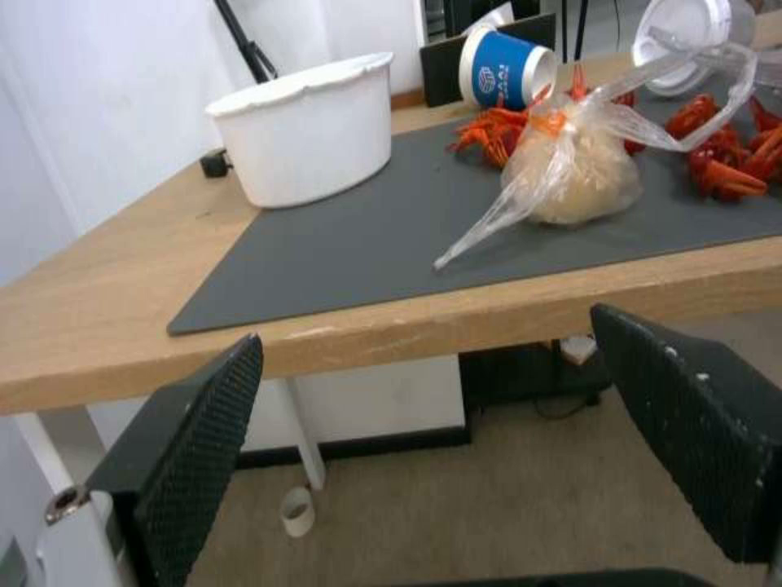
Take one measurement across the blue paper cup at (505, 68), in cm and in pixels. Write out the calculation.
Real size ≈ 13.1 cm
Edge pixels: (460, 61), (555, 77)
Apparent size = √((555 − 460)² + (77 − 61)²) = 96 px
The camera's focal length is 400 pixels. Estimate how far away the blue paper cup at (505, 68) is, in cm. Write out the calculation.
Distance = focal length × real size / apparent size = 400 × 13.1 / 96 = 54.6 cm
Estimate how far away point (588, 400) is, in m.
1.19
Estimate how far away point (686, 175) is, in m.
0.29
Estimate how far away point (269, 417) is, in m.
1.21
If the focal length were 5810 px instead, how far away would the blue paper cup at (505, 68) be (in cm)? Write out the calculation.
Distance = focal length × real size / apparent size = 5810 × 13.1 / 96 = 792.8 cm
